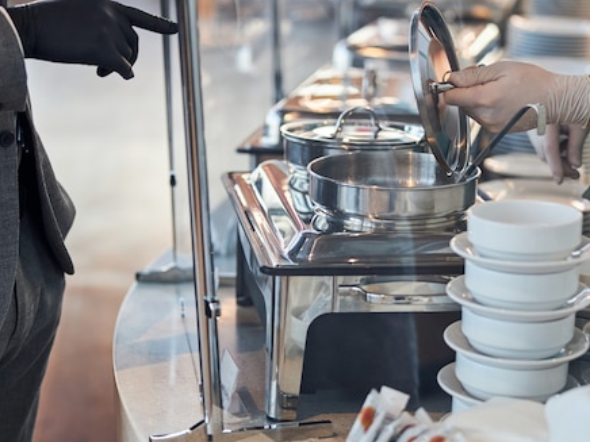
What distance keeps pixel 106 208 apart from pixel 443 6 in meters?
1.86

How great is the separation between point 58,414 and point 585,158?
5.39 ft

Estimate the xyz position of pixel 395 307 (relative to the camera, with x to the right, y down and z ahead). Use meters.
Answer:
(0.11, 0.10, 1.18)

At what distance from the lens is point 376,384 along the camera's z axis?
123 centimetres

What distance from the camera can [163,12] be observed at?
1.92 m

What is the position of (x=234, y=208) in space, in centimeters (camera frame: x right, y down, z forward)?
(-8, -2, 145)

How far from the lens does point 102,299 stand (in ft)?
11.8

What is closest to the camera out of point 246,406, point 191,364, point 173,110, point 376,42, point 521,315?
point 521,315

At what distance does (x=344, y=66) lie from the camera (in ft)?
8.44

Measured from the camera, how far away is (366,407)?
3.29 ft

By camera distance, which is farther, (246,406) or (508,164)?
(508,164)

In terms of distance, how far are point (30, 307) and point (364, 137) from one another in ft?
1.66

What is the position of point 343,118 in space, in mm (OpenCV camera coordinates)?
(66, -142, 1489)

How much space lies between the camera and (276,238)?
123 centimetres

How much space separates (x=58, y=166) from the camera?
4.97 meters

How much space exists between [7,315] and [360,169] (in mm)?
460

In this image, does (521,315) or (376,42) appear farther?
(376,42)

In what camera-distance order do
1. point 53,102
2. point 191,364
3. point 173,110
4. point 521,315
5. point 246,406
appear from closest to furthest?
point 521,315 → point 246,406 → point 191,364 → point 173,110 → point 53,102

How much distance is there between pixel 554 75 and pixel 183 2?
474mm

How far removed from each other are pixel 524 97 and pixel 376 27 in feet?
6.07

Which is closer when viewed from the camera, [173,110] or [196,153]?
[196,153]

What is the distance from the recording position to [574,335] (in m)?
1.12

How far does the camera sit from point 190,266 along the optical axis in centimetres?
187
